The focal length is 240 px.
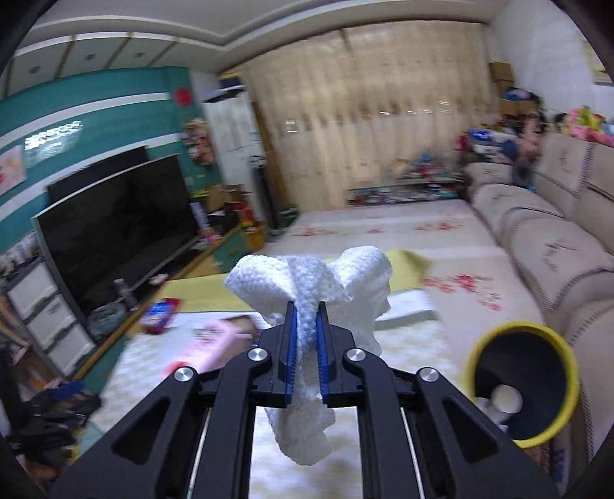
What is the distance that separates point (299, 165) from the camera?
9.208ft

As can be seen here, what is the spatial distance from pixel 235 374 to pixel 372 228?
192.5 cm

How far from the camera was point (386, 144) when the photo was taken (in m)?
2.432

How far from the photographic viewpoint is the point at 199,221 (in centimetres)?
202.9

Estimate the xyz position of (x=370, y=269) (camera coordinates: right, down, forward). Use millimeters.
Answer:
(39, 10, 137)

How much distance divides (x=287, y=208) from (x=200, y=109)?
1686 millimetres

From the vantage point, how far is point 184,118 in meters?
2.073

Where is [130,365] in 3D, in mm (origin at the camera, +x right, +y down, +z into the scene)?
(-357, 233, 342)

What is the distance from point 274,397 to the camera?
6.3 centimetres

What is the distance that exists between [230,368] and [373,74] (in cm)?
289.9

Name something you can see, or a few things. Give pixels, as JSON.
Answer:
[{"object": "crumpled white paper towel", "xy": [311, 283]}, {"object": "sofa", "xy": [556, 245]}, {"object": "yellow-rimmed trash bin", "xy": [521, 384]}]

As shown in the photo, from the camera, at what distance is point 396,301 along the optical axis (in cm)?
36.1

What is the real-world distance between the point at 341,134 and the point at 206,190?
1.649 meters

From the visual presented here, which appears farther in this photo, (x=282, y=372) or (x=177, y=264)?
(x=177, y=264)

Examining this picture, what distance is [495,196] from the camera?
4.020 ft

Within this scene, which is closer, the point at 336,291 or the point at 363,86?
the point at 336,291

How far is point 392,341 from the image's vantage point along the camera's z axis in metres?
0.302

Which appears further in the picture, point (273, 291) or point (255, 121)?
point (255, 121)
